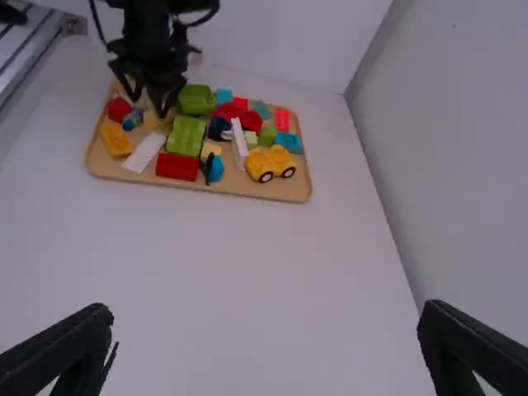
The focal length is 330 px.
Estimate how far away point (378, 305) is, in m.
0.49
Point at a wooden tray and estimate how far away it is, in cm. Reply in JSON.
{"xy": [295, 189], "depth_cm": 58.7}
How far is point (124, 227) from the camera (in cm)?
45.0
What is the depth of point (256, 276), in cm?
46.2
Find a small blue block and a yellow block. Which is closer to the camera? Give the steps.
Small blue block: pixel (289, 140), depth ≈ 63.6 cm
Yellow block: pixel (208, 148), depth ≈ 56.1 cm
Comparison: 56.1 < 63.6
Closer: yellow block
